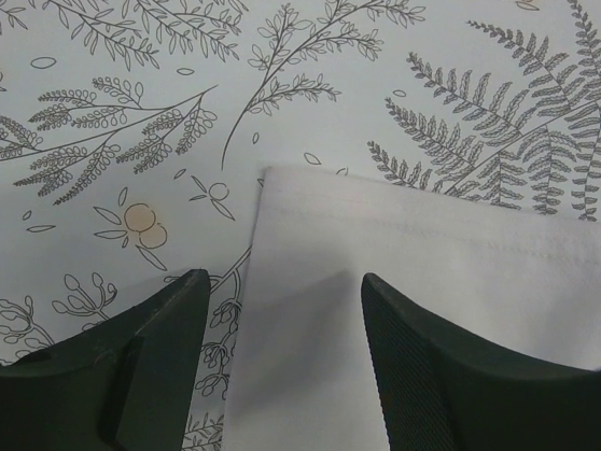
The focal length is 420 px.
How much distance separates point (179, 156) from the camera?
148mm

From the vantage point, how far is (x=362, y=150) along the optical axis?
0.160 metres

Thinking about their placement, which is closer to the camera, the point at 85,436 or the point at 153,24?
the point at 85,436

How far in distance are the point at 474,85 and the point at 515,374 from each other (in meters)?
0.135

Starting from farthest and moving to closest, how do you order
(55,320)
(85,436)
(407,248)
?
(407,248)
(55,320)
(85,436)

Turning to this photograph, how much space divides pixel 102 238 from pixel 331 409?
0.348 ft

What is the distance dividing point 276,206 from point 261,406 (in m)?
0.075

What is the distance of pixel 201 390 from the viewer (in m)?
0.153

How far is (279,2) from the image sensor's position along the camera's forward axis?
153 millimetres

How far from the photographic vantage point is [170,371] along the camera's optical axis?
0.340ft

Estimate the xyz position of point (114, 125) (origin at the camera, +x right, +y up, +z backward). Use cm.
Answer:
(-6.5, 3.5, -14.4)

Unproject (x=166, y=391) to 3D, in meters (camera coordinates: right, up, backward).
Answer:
(-0.033, -0.040, -0.101)

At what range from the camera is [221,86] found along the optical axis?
0.150m

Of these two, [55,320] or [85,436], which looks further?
[55,320]

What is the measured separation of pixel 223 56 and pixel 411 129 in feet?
0.247

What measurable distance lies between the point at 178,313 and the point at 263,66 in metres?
0.093

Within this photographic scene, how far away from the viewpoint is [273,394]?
0.158m

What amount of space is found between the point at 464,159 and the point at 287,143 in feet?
0.232

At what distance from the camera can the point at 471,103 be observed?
0.550 feet

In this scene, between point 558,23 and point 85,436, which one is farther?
point 558,23

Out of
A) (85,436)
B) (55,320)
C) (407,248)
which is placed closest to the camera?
(85,436)

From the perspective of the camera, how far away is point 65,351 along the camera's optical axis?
2.97 inches

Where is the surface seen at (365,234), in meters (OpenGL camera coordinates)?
(0.025, -0.003, -0.162)
